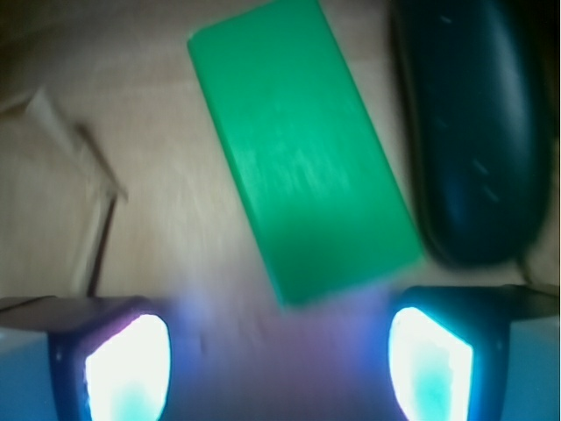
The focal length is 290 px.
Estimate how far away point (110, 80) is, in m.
0.074
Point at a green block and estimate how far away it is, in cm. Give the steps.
Location: (334, 228)
Edges: (232, 174), (370, 123)
Size in the image = √((370 - 232)² + (174 - 123)²) = 147 px
Actual size ≈ 3.0 cm
Depth = focal length × actual size / size in the image = 290 × 3.0 / 147 = 5.9 cm
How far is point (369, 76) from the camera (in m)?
0.070
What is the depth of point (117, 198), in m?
0.071
